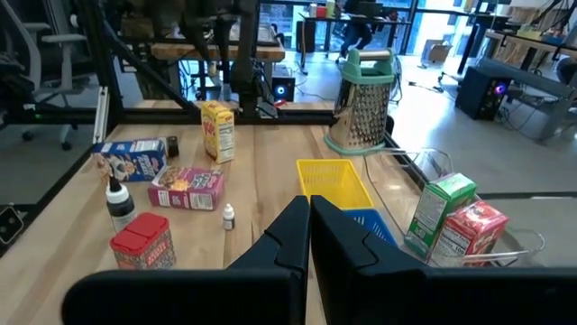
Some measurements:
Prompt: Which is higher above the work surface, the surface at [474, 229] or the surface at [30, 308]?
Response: The surface at [474, 229].

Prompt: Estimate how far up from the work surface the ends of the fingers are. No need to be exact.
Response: About 0.29m.

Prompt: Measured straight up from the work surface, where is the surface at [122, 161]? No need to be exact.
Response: About 0.05m.

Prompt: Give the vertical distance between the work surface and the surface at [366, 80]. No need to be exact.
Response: About 0.18m.

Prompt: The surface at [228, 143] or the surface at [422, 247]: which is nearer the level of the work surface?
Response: The surface at [422, 247].

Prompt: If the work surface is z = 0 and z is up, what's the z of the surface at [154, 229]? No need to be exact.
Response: About 0.08m.

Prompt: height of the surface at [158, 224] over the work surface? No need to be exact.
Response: About 0.08m.

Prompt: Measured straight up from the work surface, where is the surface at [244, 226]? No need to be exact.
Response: About 0.00m.

